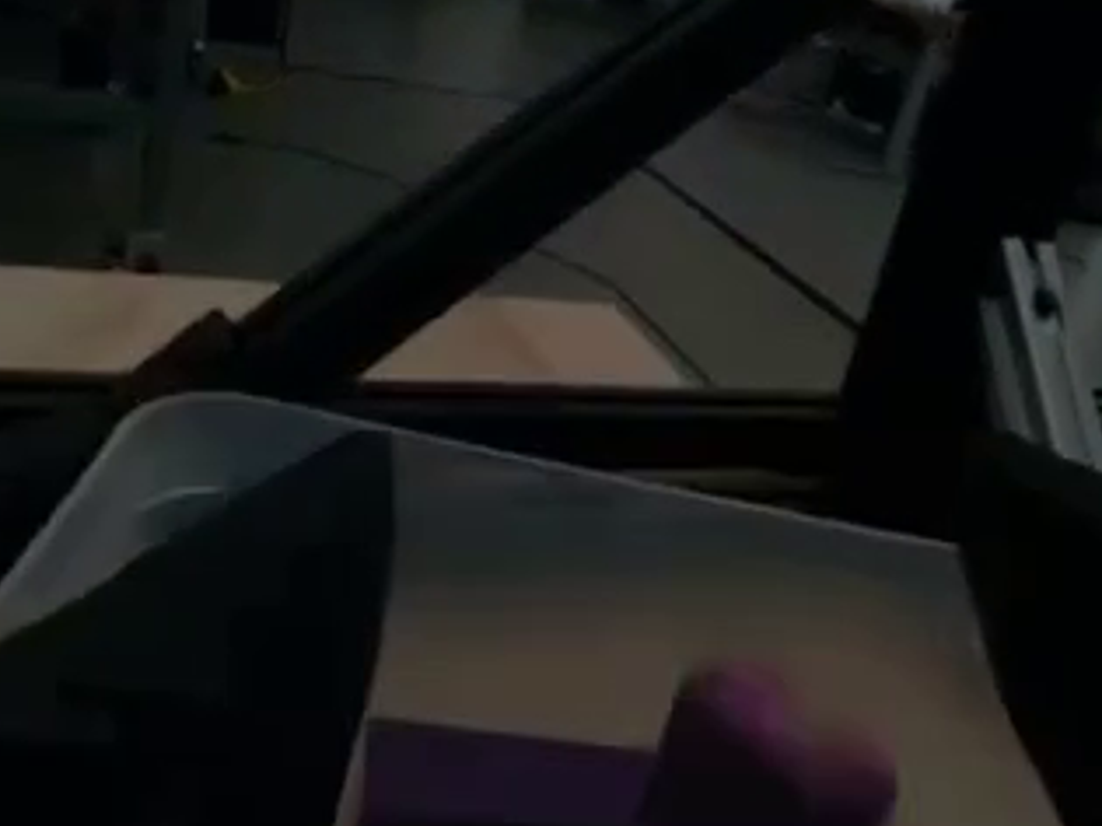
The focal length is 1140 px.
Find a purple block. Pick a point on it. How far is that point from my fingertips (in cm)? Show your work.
Where the fingertips would meet: at (672, 485), depth ≈ 11.0 cm
Purple block: at (495, 803), depth ≈ 19.4 cm
Forward = object depth - fingertip depth = 19.4 - 11.0 = 8.4 cm
Right of the fingertips ≈ -2.2 cm
Down from the fingertips ≈ 6.9 cm
Distance = √(forward² + right² + down²) = √(8.4² + (-2.2)² + 6.9²) = 11.1 cm
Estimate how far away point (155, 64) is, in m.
2.478
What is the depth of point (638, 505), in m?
0.236
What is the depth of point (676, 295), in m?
2.905
